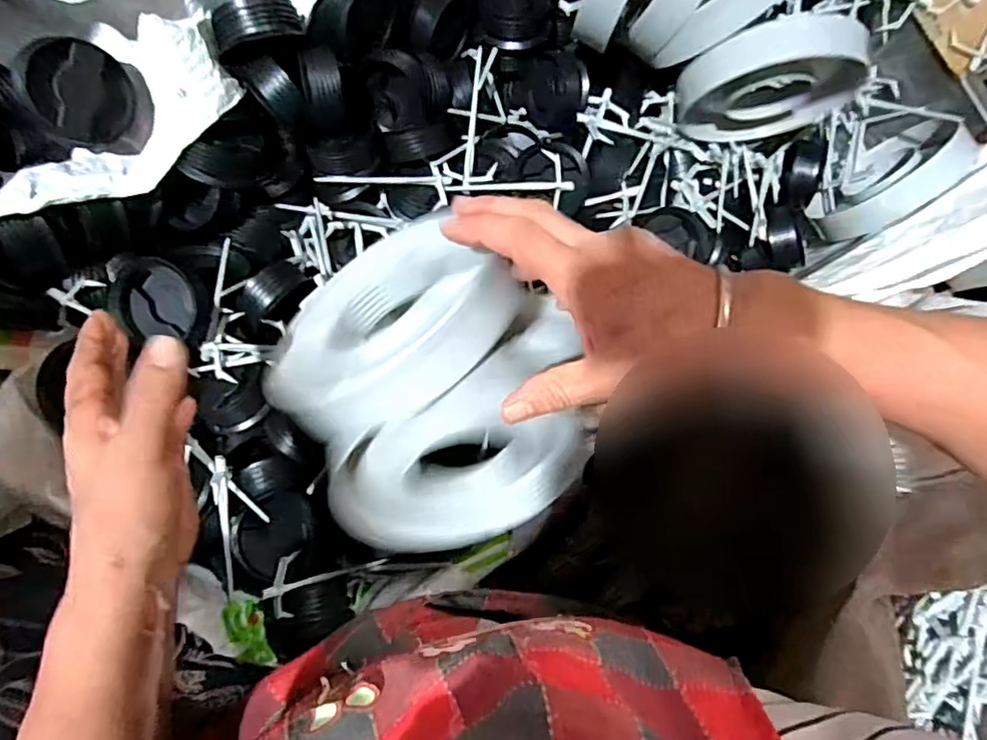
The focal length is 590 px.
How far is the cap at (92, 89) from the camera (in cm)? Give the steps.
Opposite edges: (21, 96), (150, 96)
Actual size ≈ 9.7 cm
Size in the image = 150 - 21 = 129 px
Distance = focal length · actual size / size in the image = 590 · 9.7 / 129 = 44.4 cm
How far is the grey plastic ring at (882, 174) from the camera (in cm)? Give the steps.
Opposite edges: (816, 230), (969, 131)
Actual size ≈ 19.6 cm
Size in the image = √((969 - 816)² + (230 - 131)²) = 182 px
Distance = focal length · actual size / size in the image = 590 · 19.6 / 182 = 63.5 cm
